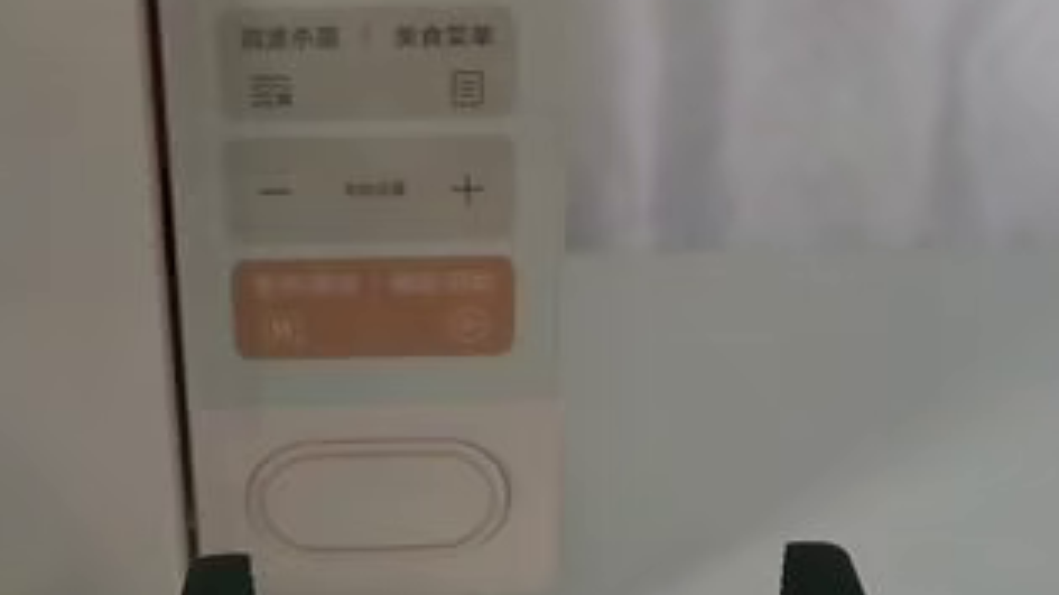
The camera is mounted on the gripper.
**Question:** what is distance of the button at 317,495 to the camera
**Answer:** 29.2 cm

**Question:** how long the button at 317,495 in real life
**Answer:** 5.6 cm

